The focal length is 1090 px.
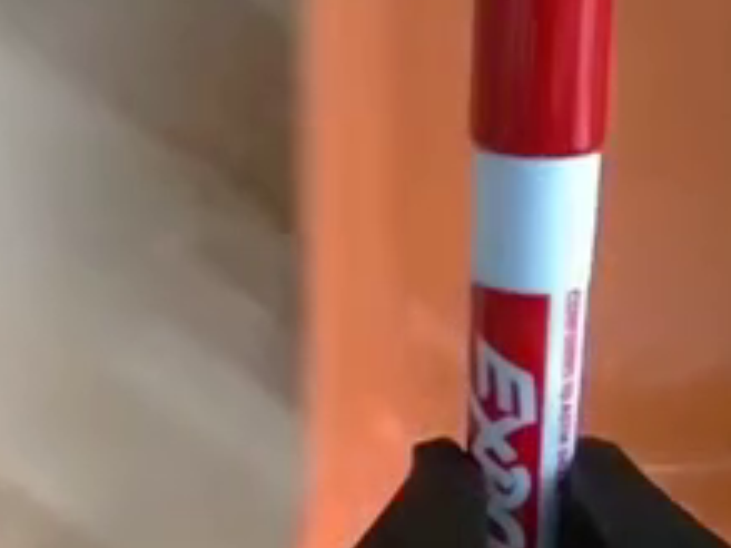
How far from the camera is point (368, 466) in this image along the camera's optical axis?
9.17 inches

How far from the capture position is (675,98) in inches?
8.78

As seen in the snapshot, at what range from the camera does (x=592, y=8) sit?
0.081 metres

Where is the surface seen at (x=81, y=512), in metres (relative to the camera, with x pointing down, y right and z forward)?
(0.052, -0.061, 0.237)

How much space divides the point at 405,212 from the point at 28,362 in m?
0.085

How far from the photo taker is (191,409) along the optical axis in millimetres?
234

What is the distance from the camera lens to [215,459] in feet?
0.777

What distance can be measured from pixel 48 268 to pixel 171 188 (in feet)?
0.100

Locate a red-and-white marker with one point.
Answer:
[532,202]

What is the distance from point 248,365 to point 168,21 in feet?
0.238

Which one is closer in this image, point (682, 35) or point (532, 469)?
point (532, 469)

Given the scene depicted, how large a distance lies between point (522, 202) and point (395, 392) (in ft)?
0.489

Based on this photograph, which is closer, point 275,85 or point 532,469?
point 532,469

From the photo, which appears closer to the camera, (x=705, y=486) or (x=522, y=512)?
(x=522, y=512)

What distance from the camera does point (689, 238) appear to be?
229mm

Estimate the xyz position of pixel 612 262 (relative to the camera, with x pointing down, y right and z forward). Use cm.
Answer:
(-0.2, 5.3, 22.9)

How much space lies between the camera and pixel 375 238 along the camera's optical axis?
22.4 cm

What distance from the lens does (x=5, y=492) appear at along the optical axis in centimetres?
23.5
